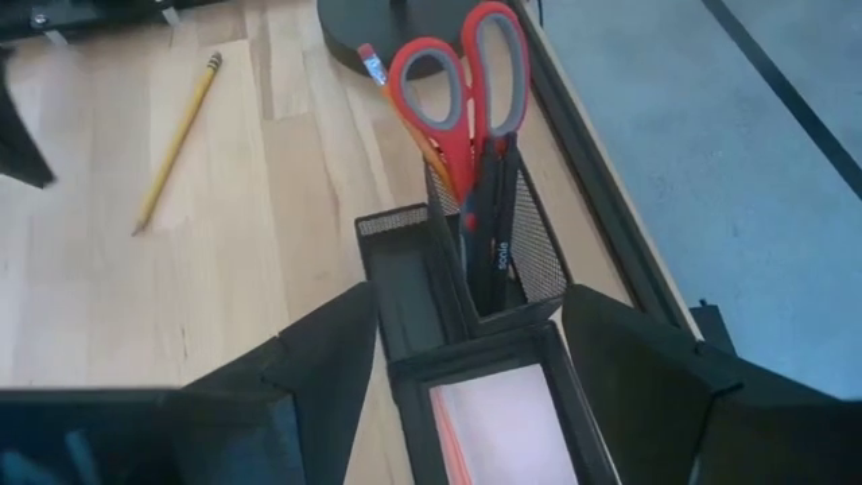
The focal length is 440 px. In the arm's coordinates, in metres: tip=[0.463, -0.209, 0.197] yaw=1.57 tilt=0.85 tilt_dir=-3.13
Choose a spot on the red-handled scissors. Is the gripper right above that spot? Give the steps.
Red-handled scissors: at (465, 94)
Spot straight below the gripper: (449, 414)
Gap right in the picture ≈ 0.006 m
Gap up in the picture ≈ 0.135 m
Picture right, in the arm's axes = (cos(yaw), sin(yaw)) = (cos(1.57), sin(1.57)) = (0.001, 1.000)
Picture up, in the arm's axes = (-sin(yaw), cos(yaw)) = (-1.000, 0.001)
Move = gap right × picture right + gap up × picture up = 0.006 × (0.001, 1.000) + 0.135 × (-1.000, 0.001) = (-0.135, 0.006) m
Goal = tip + move = (0.463, -0.209) + (-0.135, 0.006) = (0.328, -0.203) m
Distance to move = √((-0.135)² + 0.006²) = 0.135 m
Lined up (within 0.02 m)? 0.135 ≥ 0.02, so no
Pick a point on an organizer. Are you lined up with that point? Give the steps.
Organizer: at (404, 290)
Spot straight below the gripper: (449, 414)
Gap right in the picture ≈ -0.030 m
Gap up in the picture ≈ 0.083 m
Picture right, in the arm's axes = (cos(yaw), sin(yaw)) = (cos(1.57), sin(1.57)) = (0.001, 1.000)
Picture up, in the arm's axes = (-sin(yaw), cos(yaw)) = (-1.000, 0.001)
Move = gap right × picture right + gap up × picture up = -0.030 × (0.001, 1.000) + 0.083 × (-1.000, 0.001) = (-0.083, -0.030) m
Goal = tip + move = (0.463, -0.209) + (-0.083, -0.030) = (0.380, -0.239) m
Distance to move = √((-0.083)² + (-0.030)²) = 0.088 m
Lined up (within 0.02 m)? 0.088 ≥ 0.02, so no
